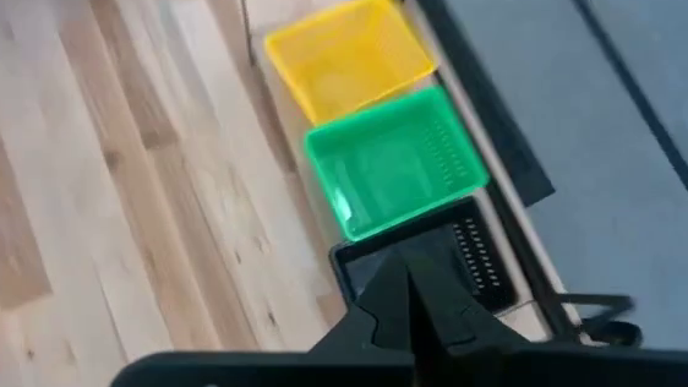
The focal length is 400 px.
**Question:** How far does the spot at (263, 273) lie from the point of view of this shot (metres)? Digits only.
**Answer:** 0.450

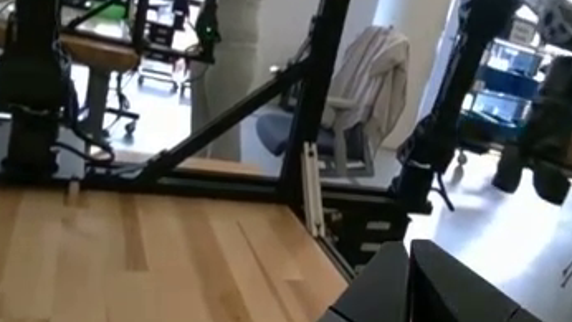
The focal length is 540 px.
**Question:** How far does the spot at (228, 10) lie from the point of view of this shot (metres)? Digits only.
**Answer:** 2.136

